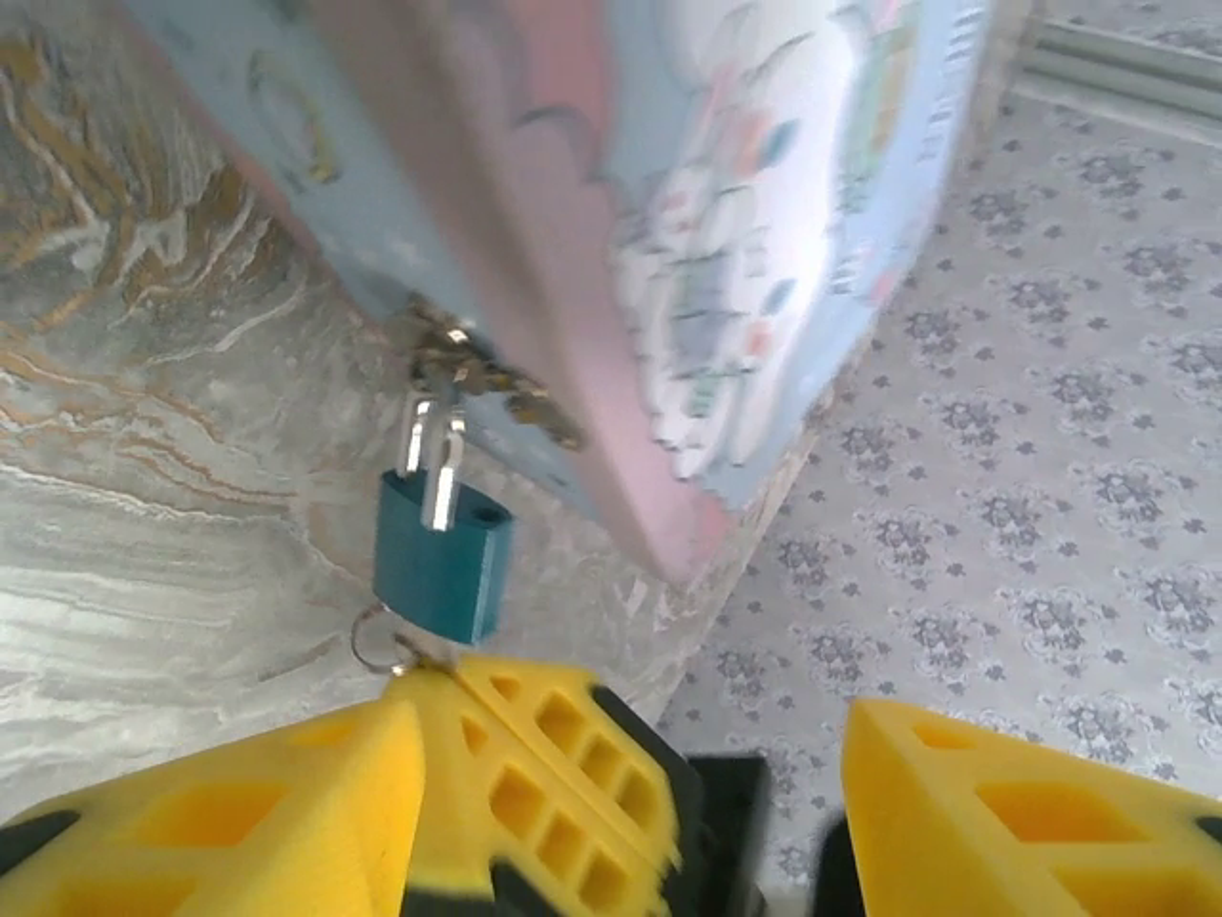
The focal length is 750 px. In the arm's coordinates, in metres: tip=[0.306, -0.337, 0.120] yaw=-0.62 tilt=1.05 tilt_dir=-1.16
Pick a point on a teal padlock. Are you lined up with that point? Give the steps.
Teal padlock: pixel (443, 543)
Spot straight below the gripper: (144, 403)
Error right in the picture ≈ 0.010 m
Error up in the picture ≈ -0.003 m
Picture right, in the arm's axes = (cos(yaw), sin(yaw)) = (cos(-0.62), sin(-0.62)) = (0.814, -0.581)
Picture up, in the arm's axes = (-sin(yaw), cos(yaw)) = (0.581, 0.814)
Move = error right · picture right + error up · picture up = 0.010 · (0.814, -0.581) + (-0.003) · (0.581, 0.814) = (0.006, -0.008) m
New position = tip + move = (0.306, -0.337) + (0.006, -0.008) = (0.312, -0.345) m
Distance to move = √(0.006² + (-0.008)²) = 0.010 m
Lined up (within 0.02 m)? 0.010 < 0.02, so yes
